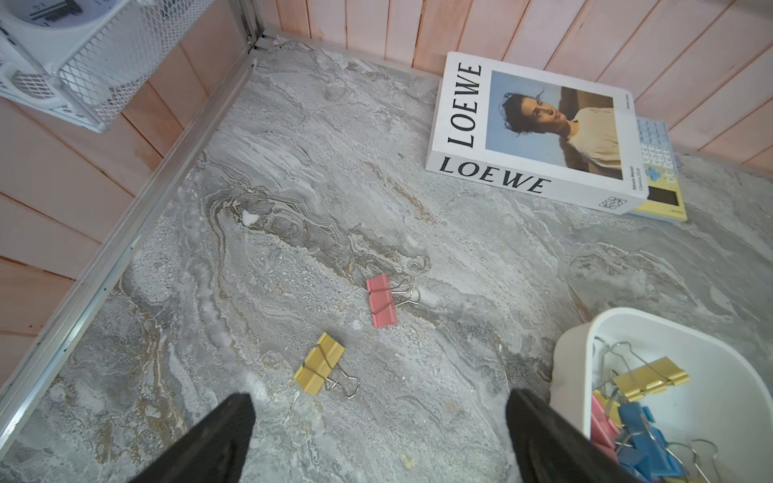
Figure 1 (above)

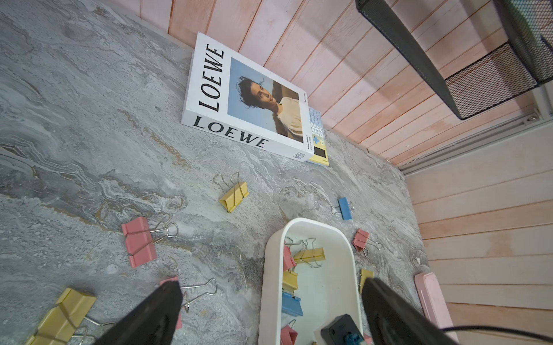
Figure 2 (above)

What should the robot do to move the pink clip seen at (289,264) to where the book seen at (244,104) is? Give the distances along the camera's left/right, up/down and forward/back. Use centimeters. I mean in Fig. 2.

7.8 cm to the left / 25.8 cm up / 4.5 cm forward.

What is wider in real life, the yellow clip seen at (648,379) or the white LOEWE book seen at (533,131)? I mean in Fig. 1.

The white LOEWE book.

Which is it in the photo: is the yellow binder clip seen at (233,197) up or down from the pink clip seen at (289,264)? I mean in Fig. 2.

Up.

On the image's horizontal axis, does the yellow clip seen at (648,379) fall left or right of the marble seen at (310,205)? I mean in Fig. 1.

Right.

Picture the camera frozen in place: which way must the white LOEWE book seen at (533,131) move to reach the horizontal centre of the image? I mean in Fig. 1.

Left.

